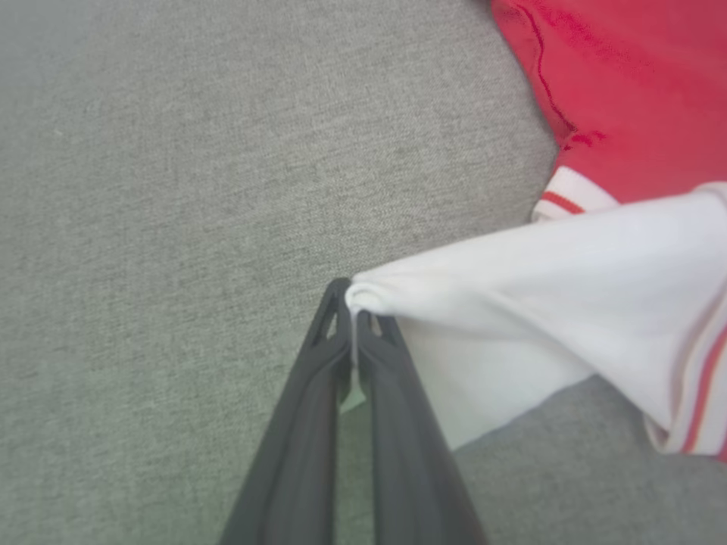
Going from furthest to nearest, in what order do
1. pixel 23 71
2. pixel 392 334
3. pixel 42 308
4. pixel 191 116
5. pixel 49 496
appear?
1. pixel 23 71
2. pixel 191 116
3. pixel 42 308
4. pixel 49 496
5. pixel 392 334

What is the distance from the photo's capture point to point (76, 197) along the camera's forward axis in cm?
15.5

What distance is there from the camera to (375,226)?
127 mm

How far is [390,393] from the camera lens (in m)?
0.067

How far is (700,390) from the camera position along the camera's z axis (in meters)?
0.091

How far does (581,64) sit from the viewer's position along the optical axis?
13.0 cm

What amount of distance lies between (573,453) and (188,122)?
0.608ft

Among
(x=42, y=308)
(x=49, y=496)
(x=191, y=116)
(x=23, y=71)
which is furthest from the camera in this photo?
(x=23, y=71)

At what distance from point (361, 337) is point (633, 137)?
11.7 centimetres

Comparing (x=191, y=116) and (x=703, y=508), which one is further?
(x=191, y=116)

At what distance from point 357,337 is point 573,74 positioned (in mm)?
125

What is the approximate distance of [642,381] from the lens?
0.093 metres

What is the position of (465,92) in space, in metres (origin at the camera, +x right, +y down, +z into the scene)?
(0.040, -0.069, 0.139)

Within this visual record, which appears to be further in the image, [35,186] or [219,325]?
[35,186]

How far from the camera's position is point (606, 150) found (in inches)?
4.62

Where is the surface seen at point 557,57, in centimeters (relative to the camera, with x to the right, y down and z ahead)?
(7.2, -7.9, 12.9)

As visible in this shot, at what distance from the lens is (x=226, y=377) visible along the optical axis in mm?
120

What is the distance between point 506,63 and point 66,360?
197 mm

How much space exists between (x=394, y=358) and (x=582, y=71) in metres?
0.130

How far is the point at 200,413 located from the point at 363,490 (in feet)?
0.181

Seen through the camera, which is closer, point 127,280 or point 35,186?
point 127,280

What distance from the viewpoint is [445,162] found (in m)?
0.130

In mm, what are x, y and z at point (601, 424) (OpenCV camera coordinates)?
(68, 43, 102)
